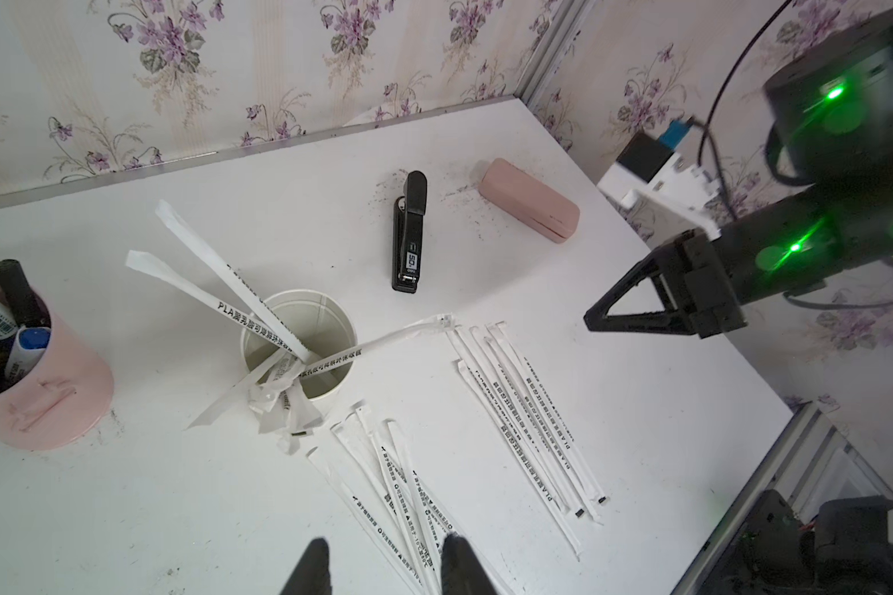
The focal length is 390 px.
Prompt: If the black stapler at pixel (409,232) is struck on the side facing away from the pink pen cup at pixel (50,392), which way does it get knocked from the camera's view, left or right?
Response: left

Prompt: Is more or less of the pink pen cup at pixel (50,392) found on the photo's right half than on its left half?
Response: less

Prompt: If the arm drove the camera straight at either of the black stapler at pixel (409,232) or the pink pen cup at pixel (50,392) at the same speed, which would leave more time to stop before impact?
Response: the black stapler

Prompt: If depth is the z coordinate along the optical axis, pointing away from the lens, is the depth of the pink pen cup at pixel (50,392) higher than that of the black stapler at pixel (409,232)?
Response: no

